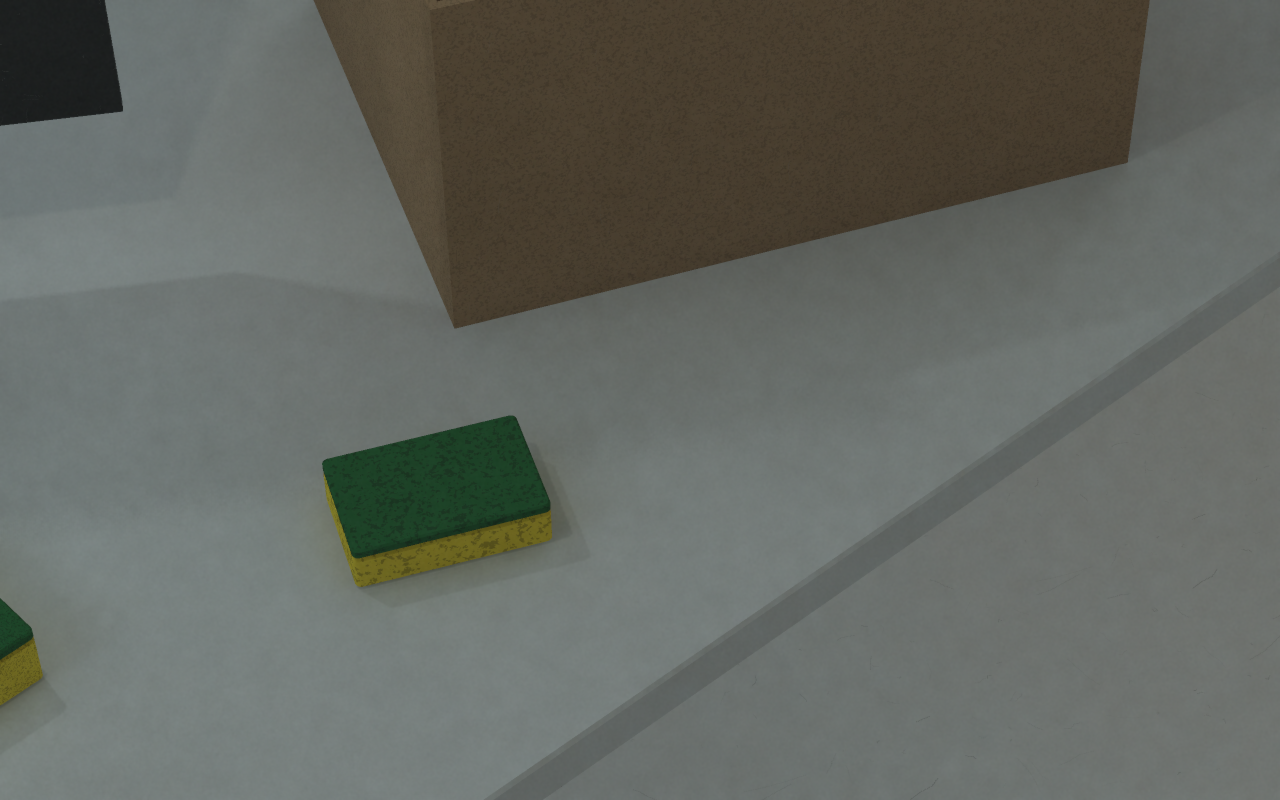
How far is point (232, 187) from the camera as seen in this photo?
1.749 m

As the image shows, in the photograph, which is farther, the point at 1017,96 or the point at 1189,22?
the point at 1189,22

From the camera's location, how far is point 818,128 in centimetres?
165.4

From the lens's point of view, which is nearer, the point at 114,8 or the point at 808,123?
the point at 808,123

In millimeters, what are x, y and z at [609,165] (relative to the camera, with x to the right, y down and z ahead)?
(-16, -124, 1622)

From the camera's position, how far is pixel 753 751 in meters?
2.373

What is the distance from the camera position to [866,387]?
163.4 cm

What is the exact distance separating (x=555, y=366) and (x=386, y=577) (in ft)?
0.565

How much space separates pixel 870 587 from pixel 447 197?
967mm

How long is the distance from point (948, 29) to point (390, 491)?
1.272ft

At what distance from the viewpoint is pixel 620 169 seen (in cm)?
162.7

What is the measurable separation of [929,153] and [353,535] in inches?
15.78

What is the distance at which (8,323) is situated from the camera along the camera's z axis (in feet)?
5.496

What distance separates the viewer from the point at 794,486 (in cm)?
158.5

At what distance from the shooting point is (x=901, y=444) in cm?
160.5

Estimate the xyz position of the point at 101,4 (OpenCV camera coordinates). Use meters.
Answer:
(-0.275, -0.202, 1.572)
